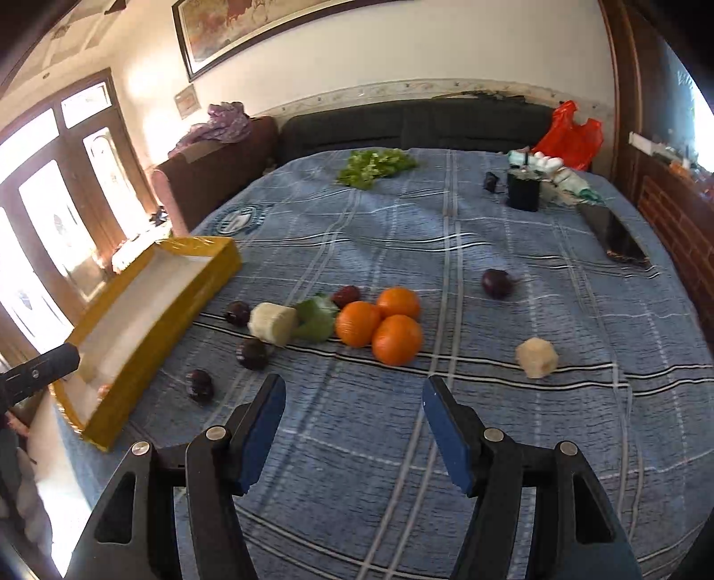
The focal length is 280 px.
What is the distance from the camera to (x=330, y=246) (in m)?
0.335

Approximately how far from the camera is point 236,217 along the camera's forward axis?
0.486 m

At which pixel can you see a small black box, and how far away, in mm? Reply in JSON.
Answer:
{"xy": [522, 189], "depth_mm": 308}

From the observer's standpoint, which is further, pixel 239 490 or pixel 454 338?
pixel 454 338

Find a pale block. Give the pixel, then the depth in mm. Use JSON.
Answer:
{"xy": [271, 324], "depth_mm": 217}

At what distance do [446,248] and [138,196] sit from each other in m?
3.575

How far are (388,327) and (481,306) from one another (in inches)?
3.85

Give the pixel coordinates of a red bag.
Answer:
[569,136]

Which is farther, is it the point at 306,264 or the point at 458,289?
the point at 306,264

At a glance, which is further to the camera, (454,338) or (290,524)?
(454,338)

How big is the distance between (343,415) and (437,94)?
1.726m

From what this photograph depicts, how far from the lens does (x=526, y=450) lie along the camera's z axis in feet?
0.207

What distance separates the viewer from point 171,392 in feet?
0.711

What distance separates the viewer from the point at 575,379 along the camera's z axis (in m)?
0.150

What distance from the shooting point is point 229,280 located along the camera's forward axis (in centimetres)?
33.4

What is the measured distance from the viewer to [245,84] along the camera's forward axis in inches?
56.36

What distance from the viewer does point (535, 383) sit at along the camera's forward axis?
164mm

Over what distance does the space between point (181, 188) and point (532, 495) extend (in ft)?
5.234

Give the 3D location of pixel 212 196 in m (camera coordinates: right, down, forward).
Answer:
(-0.792, -0.629, 1.310)

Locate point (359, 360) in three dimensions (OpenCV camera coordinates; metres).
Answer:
(0.005, 0.042, 0.213)
